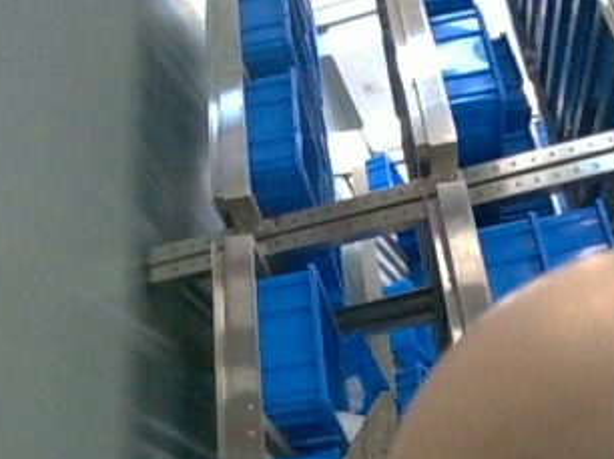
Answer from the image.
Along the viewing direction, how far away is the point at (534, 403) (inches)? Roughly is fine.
About 3 inches.
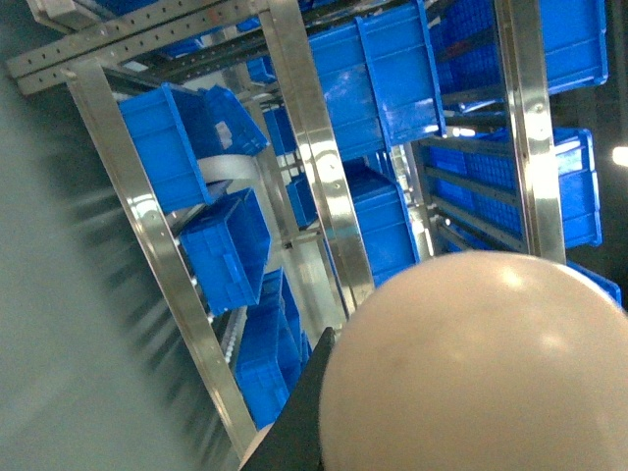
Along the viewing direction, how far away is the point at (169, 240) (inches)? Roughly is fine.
About 47 inches.
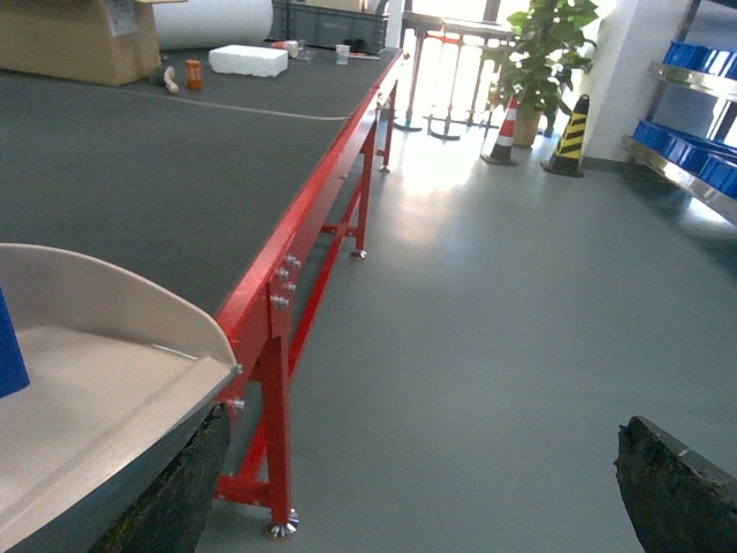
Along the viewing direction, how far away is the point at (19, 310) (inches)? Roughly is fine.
About 11 inches.
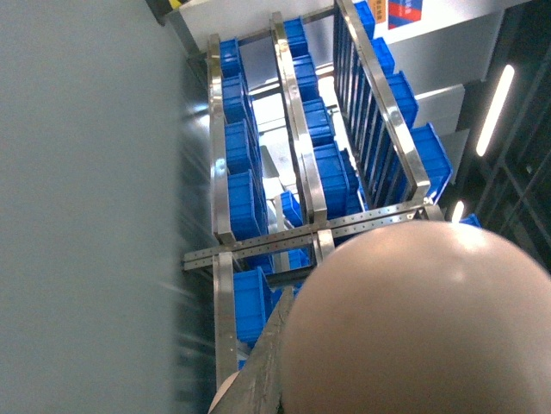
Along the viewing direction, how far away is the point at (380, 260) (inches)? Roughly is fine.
About 3 inches.
